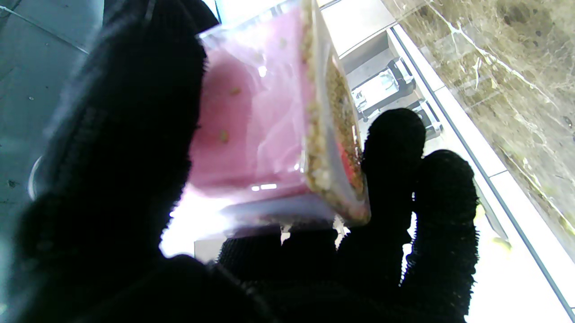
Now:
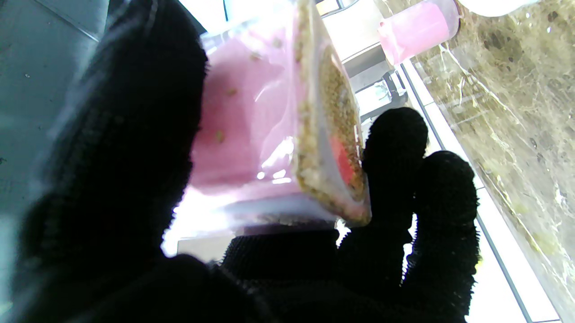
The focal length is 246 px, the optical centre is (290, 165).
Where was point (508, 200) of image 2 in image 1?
[537, 184]
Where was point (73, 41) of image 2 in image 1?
[72, 59]
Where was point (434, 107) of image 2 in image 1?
[445, 92]
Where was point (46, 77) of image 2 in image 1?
[50, 97]
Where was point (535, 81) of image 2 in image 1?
[569, 55]
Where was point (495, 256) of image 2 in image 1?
[523, 241]
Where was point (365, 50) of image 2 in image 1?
[367, 38]
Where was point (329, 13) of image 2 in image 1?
[327, 4]
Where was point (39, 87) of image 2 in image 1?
[43, 108]
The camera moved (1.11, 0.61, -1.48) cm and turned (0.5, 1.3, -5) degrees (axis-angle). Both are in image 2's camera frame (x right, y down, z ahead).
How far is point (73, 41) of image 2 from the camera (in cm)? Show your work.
In image 1: (72, 59)
Lens distortion: small
Corrected for the turn = (72, 59) rotated by (-0.5, -1.3, 5) degrees = (73, 40)
Shift in y = 40 - 41 = -1 px, too small to triangulate
Estimated depth ~ 224.9 cm
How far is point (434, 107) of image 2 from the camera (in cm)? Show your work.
In image 1: (445, 92)
Lens distortion: small
Corrected for the turn = (445, 92) rotated by (-0.5, -1.3, 5) degrees = (443, 109)
Shift in x = 443 - 434 = 9 px, too small to triangulate
Estimated depth ~ 62.0 cm
